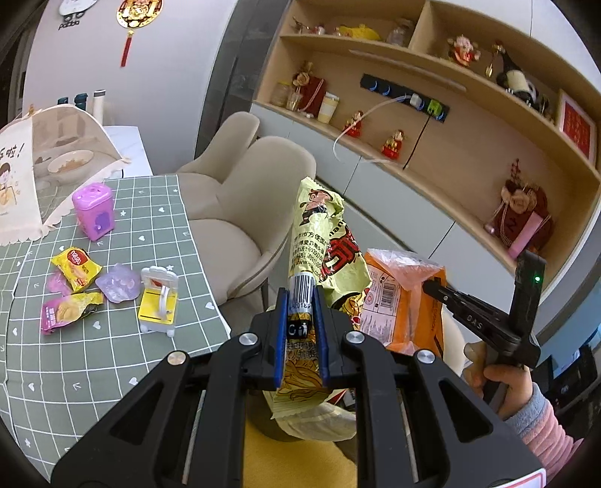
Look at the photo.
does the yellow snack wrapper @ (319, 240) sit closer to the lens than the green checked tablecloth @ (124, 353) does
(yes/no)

yes

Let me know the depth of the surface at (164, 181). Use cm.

56.9 cm

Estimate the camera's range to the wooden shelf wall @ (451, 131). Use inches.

29.4 in

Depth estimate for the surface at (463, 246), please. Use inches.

23.4 in

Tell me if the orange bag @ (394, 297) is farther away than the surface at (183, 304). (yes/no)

no

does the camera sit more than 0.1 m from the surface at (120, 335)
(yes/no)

yes

